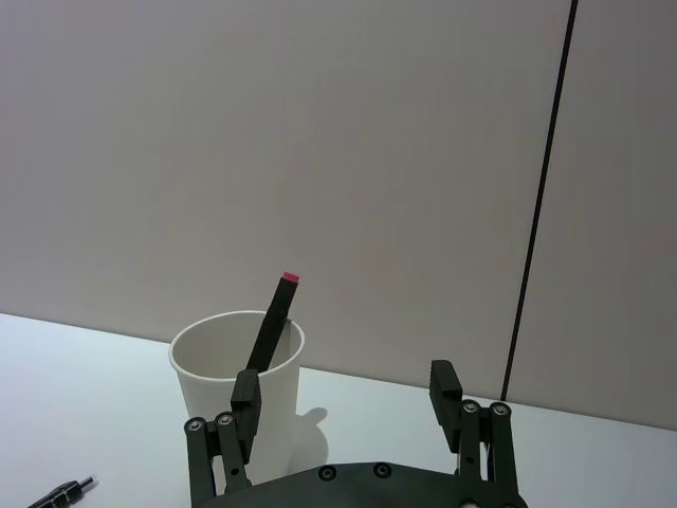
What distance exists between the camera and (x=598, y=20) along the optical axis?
0.879 feet

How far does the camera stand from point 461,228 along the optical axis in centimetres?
34.5

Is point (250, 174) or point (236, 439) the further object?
point (250, 174)

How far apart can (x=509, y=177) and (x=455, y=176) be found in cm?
4.0

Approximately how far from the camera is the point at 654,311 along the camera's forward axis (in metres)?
0.325

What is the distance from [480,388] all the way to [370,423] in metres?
0.115

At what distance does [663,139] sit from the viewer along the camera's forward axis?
0.281 metres

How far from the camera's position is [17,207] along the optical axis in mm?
473

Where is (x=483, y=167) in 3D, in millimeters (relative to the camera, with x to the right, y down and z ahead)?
(115, -68, 323)

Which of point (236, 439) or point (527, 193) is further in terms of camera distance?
point (527, 193)

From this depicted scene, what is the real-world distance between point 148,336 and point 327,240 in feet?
0.862

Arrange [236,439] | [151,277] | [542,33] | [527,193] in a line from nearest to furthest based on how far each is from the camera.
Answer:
[236,439] < [542,33] < [527,193] < [151,277]

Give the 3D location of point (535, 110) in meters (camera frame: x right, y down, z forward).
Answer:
(0.144, -0.104, 0.298)

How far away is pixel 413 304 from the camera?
15.12 inches

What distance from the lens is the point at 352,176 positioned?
35.5 cm

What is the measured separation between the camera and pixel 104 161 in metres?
0.419

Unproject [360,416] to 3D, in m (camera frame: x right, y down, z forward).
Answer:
(0.021, 0.143, 0.367)

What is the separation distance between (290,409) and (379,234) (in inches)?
6.53

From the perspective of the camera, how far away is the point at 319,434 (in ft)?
1.145

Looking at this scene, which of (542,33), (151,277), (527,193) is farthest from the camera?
(151,277)

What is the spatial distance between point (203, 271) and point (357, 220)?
0.581 feet

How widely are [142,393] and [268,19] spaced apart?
13.84 inches

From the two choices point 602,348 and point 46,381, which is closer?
point 602,348
